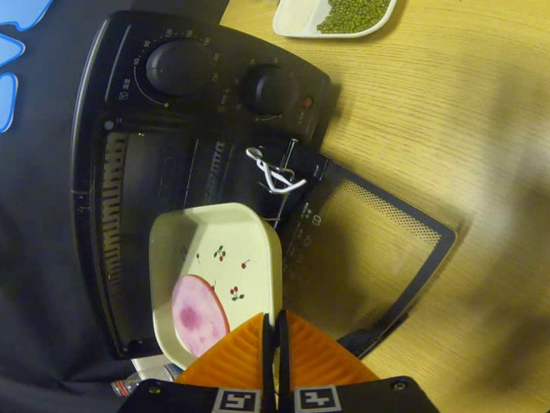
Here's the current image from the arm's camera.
Between point (254, 397) and point (191, 117), the one that lies farther from the camera is point (191, 117).
The camera sees point (76, 226) at a depth of 131 millimeters.
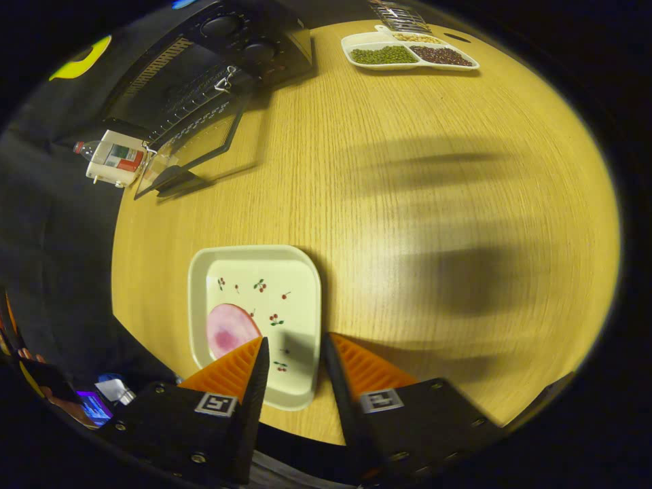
Between point (185, 168) and point (405, 186), the one that lies farther from the camera is point (185, 168).
The camera sees point (348, 195) at a depth of 157 millimeters.
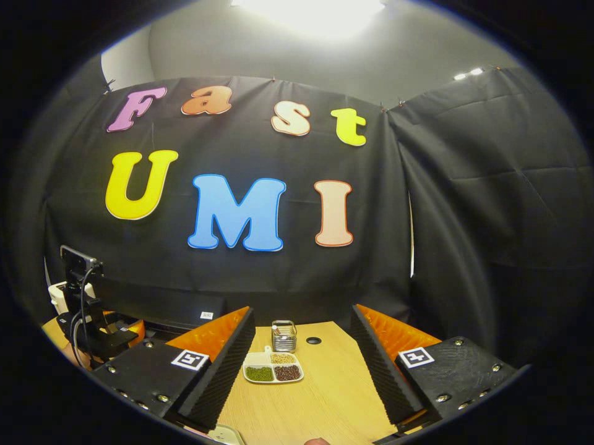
Between point (312, 372) and point (292, 175), the one that lies farther from the camera is point (292, 175).
The camera sees point (244, 276) at a depth of 632 millimeters.
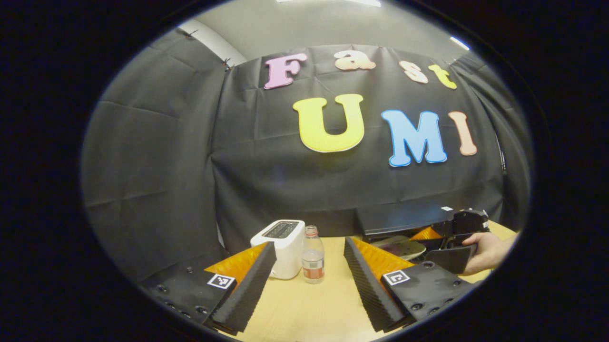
Between point (383, 211) and point (266, 80), the one that lies farther from the camera is point (266, 80).
The camera sees point (390, 263) at a depth of 81 millimeters.
